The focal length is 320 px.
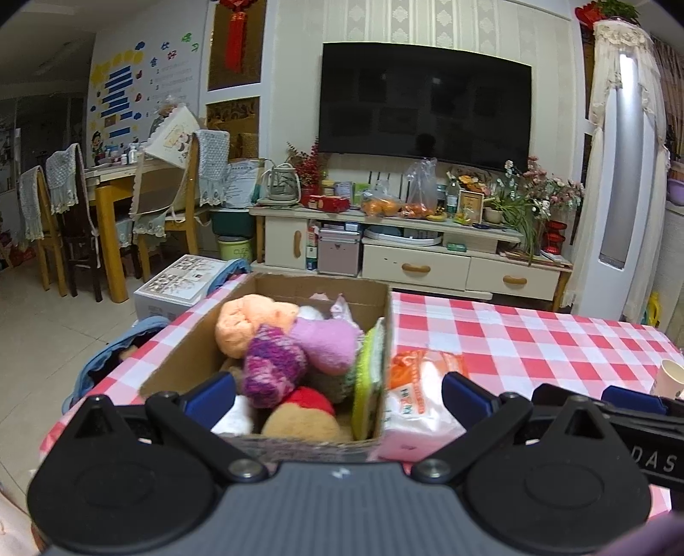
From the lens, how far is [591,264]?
1231 millimetres

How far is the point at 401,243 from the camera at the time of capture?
1.49 metres

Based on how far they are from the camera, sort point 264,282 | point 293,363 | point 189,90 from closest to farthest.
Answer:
point 293,363
point 264,282
point 189,90

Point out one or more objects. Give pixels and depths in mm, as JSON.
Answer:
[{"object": "carton", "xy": [187, 361], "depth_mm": 303}]

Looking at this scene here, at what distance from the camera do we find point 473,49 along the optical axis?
1231 millimetres

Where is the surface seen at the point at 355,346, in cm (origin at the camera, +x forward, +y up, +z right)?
(31.1, -4.6, 1.4)

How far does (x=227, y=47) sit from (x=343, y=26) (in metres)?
0.72

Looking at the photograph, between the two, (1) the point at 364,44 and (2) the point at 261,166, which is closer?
(1) the point at 364,44

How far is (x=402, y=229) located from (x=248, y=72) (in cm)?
132.7

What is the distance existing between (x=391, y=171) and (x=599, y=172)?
113.0 cm

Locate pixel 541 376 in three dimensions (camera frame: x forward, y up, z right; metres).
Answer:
(0.410, -0.117, 0.309)

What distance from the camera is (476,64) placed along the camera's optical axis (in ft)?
4.02

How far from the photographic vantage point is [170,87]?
1.61 m

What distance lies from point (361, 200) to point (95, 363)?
4.521 ft

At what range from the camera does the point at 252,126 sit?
1.68 meters

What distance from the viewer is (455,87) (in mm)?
1311

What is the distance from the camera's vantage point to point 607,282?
1.19m

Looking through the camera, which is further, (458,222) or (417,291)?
(417,291)
